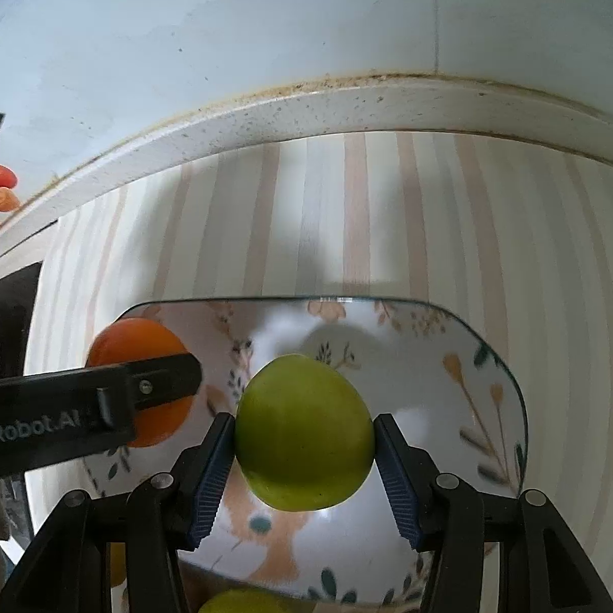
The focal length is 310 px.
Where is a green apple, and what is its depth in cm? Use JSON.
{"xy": [304, 429], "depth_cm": 9.8}
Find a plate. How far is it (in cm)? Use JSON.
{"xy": [413, 360], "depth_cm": 14.9}
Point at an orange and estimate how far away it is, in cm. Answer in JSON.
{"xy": [129, 339], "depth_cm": 12.7}
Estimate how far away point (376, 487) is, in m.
0.148
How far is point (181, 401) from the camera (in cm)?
13.3
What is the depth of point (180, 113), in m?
0.187
